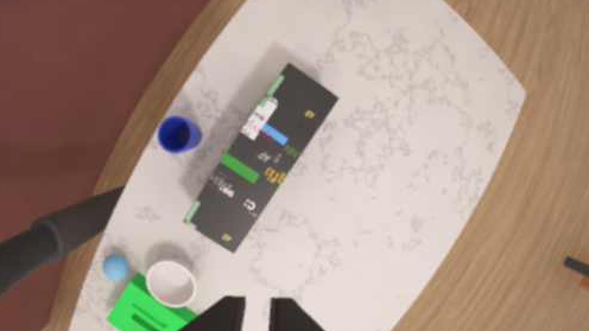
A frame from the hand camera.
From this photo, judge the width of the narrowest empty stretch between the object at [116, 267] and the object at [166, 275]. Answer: 4.5 centimetres
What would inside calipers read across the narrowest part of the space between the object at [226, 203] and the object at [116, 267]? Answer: 15.7 centimetres
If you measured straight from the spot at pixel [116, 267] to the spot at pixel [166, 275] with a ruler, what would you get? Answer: 8.8 centimetres
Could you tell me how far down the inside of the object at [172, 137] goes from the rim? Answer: 8.1 centimetres
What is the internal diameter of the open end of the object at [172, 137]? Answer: 4.2 centimetres
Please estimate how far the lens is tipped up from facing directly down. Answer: 9°
